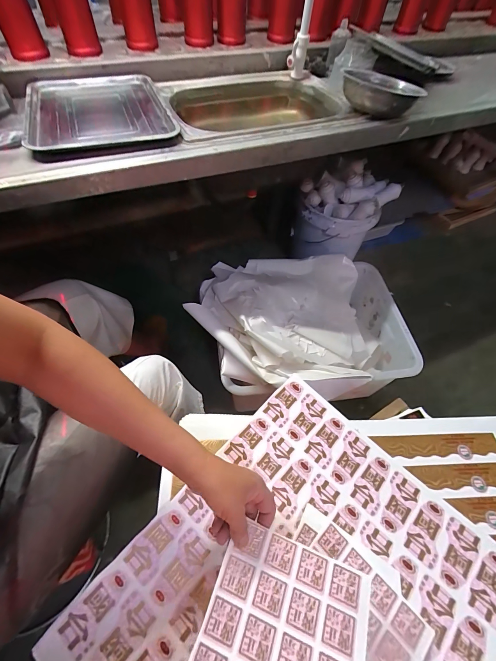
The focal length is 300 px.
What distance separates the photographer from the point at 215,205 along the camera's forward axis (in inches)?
54.16

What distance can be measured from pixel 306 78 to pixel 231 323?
757 mm

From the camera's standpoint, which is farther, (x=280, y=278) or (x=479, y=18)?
(x=479, y=18)

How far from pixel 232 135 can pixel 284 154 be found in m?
0.12

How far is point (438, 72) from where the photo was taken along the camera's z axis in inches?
37.50

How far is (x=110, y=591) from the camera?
383 millimetres

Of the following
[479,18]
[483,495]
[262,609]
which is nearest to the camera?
[262,609]

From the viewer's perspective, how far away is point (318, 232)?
1.10 m

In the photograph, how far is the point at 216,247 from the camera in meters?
1.54

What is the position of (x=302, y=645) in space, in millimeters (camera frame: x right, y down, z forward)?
(57, 334, 314)

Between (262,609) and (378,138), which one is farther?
(378,138)

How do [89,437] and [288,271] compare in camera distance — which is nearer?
[89,437]

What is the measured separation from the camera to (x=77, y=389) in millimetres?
315

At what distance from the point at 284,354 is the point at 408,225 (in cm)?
122.2

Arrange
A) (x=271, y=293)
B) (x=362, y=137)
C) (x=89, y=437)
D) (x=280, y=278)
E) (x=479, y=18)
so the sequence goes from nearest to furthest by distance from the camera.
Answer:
1. (x=89, y=437)
2. (x=362, y=137)
3. (x=271, y=293)
4. (x=280, y=278)
5. (x=479, y=18)

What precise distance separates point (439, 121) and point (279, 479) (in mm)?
938

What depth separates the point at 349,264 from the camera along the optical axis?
1.02m

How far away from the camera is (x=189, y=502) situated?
0.44m

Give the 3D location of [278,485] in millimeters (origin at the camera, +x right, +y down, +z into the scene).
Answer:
(48, 242, 464)

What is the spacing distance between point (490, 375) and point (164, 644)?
130.8 centimetres

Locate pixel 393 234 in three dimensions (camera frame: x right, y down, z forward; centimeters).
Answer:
(74.8, -49.6, 152.4)

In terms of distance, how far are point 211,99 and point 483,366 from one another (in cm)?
133.7

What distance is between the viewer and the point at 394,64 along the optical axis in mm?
911
